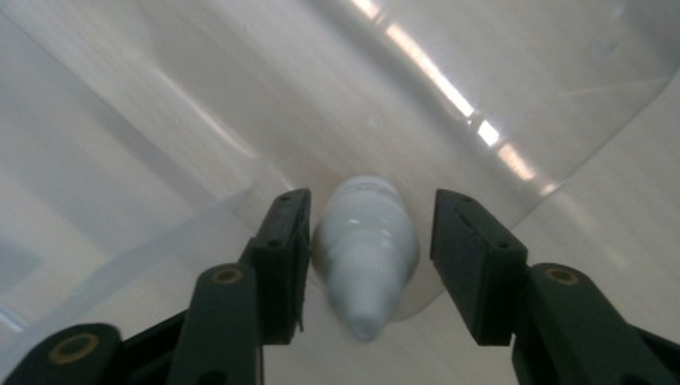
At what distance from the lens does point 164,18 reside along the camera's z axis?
137 millimetres

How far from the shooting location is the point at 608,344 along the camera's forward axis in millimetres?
49

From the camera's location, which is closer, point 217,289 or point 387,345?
point 217,289

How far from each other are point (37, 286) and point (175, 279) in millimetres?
68

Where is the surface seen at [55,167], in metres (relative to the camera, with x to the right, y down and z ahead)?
(-0.125, -0.011, 0.152)

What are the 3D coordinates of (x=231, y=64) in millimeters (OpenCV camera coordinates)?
(-43, -51, 139)

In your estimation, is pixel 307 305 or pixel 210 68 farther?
pixel 307 305

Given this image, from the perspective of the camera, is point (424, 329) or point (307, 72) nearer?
point (307, 72)

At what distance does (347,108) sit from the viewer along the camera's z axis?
0.141 meters

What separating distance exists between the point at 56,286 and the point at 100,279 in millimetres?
22

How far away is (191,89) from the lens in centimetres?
14.2

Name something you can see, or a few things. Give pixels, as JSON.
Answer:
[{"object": "white bottle", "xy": [366, 247]}]

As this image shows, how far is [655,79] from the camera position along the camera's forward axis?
0.437 feet

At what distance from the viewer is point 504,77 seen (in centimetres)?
13.6

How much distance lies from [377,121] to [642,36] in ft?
0.339

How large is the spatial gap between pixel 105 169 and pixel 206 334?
0.436 ft

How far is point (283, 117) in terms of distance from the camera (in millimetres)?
143

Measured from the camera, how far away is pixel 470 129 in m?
0.140
